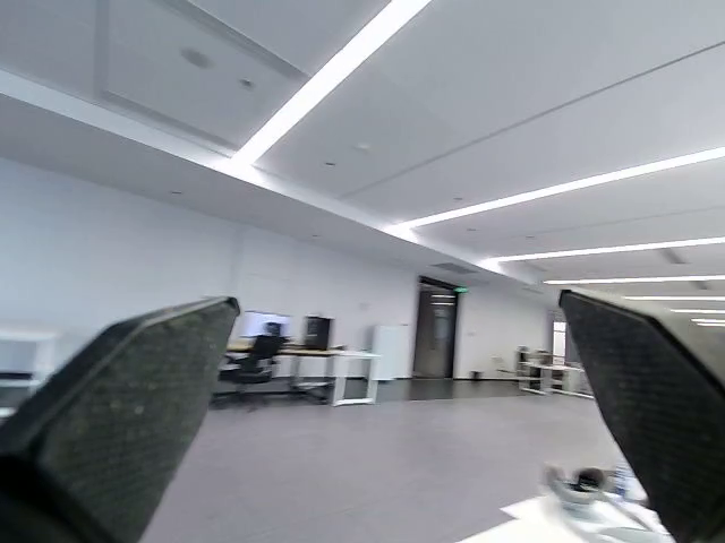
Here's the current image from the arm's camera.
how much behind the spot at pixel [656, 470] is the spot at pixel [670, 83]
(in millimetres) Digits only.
1807
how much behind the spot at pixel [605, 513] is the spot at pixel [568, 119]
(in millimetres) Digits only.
1549
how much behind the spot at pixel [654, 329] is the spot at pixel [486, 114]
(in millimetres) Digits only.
2200
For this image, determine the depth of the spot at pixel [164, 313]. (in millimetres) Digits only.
65
